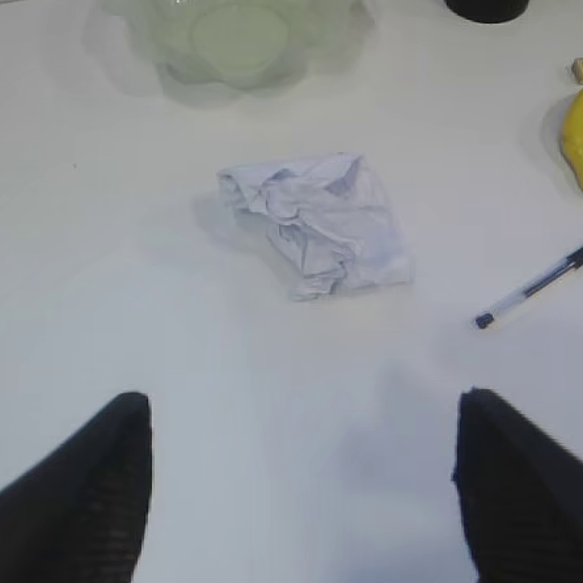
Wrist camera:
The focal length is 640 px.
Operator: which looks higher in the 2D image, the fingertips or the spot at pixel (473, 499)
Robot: the fingertips
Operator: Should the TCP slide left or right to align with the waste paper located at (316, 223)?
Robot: right
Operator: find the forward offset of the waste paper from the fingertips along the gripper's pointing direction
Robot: 28.2 cm
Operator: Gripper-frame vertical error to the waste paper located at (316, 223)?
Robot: down: 4.6 cm
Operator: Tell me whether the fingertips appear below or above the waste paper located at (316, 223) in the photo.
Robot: below
